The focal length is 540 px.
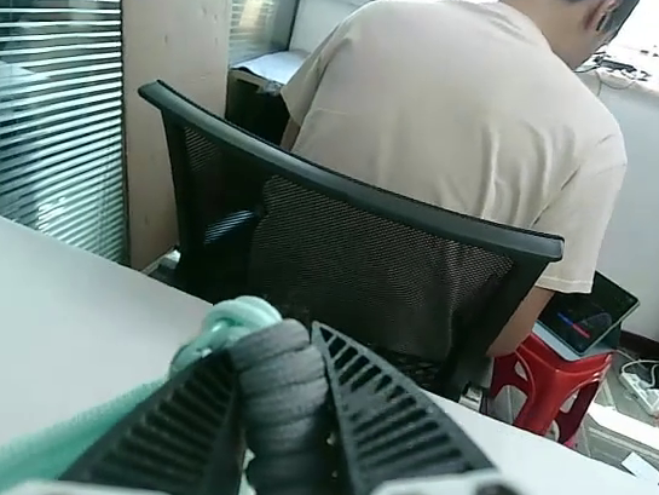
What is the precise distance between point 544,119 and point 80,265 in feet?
1.980

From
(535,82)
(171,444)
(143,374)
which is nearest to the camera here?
(171,444)

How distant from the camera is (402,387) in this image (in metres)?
0.109

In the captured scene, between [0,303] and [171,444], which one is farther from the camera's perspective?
[0,303]

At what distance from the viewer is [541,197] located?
2.413ft

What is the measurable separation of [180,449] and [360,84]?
0.742 metres

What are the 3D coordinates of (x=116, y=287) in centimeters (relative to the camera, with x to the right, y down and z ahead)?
(-23.9, 4.5, 60.9)

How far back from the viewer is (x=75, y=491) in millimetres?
75

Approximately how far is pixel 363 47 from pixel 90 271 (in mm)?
477

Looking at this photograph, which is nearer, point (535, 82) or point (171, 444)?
point (171, 444)

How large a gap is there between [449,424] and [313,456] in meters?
0.028

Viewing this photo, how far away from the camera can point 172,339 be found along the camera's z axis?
1.831ft

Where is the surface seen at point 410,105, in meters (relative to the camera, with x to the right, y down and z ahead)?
(0.111, -0.193, 0.748)

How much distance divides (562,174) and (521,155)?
6.1cm

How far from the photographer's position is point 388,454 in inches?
3.53

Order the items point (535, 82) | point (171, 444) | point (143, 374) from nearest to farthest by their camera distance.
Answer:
point (171, 444), point (143, 374), point (535, 82)

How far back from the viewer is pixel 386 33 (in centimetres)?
77.5

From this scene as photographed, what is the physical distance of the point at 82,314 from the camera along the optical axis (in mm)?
556

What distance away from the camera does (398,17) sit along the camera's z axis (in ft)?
2.558

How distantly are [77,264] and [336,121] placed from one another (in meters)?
0.401

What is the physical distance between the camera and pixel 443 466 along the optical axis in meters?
0.087

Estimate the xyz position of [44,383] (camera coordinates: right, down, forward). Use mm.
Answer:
(-244, 116, 465)
